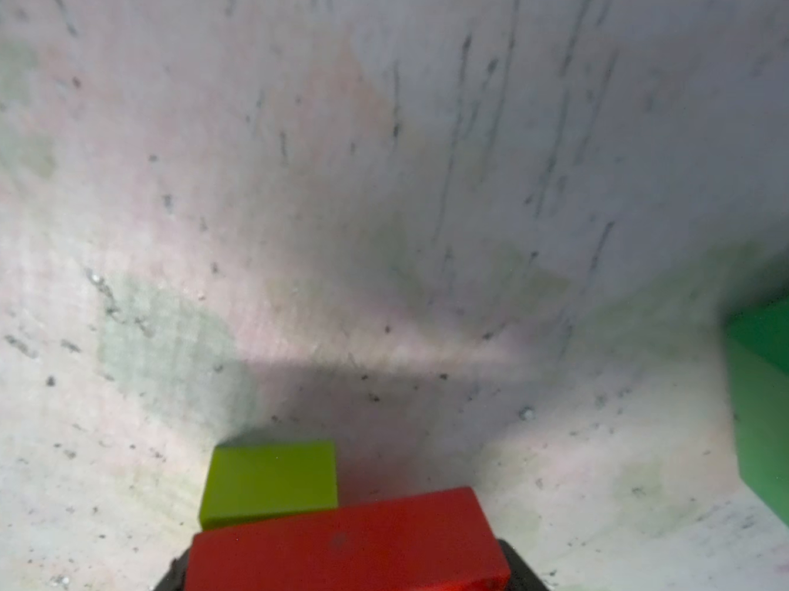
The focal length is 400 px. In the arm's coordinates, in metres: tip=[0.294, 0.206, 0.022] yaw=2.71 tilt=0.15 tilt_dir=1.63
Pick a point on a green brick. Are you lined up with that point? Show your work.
Green brick: at (274, 480)
Where the gripper would land: (339, 558)
Offset right in the image ≈ -0.014 m
Offset up in the image ≈ 0.021 m
Image right, in the arm's axes = (cos(yaw), sin(yaw)) = (cos(2.71), sin(2.71)) = (-0.908, 0.418)
Image up, in the arm's axes = (-sin(yaw), cos(yaw)) = (-0.418, -0.908)
Move = offset right * image right + offset up * image up = -0.014 * (-0.908, 0.418) + 0.021 * (-0.418, -0.908) = (0.004, -0.025) m
Target = tip + move = (0.294, 0.206) + (0.004, -0.025) = (0.298, 0.181) m
Distance to move = sqrt(0.004^2 + (-0.025)^2) = 0.025 m
Lined up (within 0.02 m)? 0.025 >= 0.02, so no
